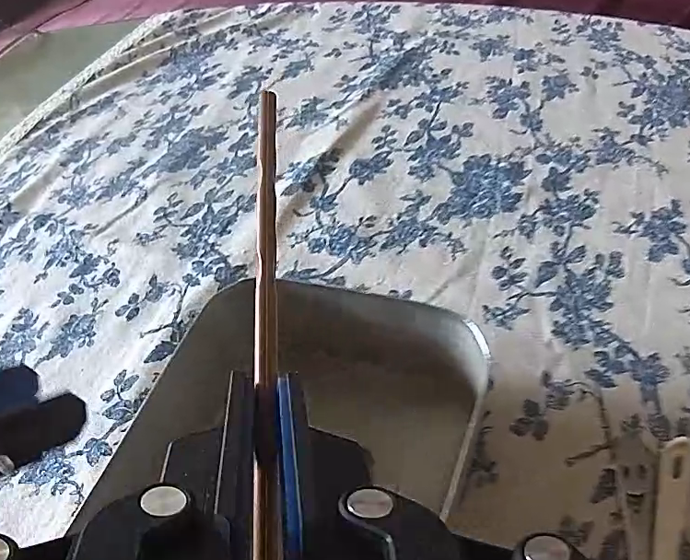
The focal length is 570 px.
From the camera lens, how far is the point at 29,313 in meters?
0.332

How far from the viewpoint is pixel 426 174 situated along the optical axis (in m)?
0.359

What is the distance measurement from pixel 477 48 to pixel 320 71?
0.142 meters

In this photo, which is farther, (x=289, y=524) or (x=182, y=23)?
(x=182, y=23)

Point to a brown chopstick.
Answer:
(266, 220)

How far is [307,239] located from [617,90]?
0.902 feet

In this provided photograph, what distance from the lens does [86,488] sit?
0.244 m

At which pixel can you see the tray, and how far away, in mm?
(416, 358), 243 mm

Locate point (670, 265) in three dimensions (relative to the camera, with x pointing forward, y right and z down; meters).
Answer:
(0.278, 0.181, -0.006)

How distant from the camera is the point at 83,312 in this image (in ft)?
1.065

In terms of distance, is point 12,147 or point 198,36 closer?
point 12,147

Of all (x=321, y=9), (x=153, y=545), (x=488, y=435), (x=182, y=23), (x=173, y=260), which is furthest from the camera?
(x=182, y=23)

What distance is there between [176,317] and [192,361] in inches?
3.39

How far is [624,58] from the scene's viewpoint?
423 mm

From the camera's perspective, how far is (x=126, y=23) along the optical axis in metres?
0.687

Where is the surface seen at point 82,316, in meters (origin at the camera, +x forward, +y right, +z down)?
(0.324, -0.161, 0.024)

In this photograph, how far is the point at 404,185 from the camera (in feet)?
1.169

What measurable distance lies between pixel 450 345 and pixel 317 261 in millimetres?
121

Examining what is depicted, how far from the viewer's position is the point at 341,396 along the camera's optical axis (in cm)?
25.9
